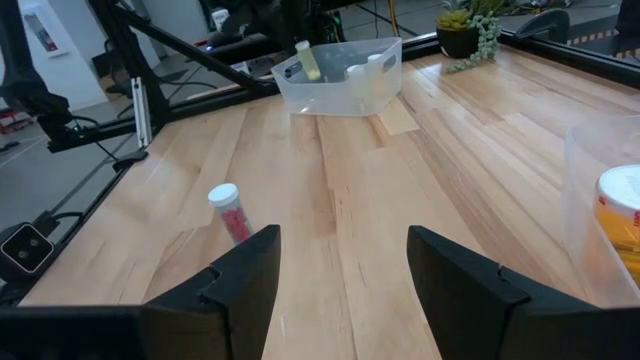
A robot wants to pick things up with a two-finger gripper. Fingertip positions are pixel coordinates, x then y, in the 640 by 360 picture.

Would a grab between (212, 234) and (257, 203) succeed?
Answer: Yes

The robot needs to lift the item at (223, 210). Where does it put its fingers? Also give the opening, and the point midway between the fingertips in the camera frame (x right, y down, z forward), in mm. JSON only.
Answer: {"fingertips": [[210, 228], [257, 205]], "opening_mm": 48, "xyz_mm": [-79, 33, 307]}

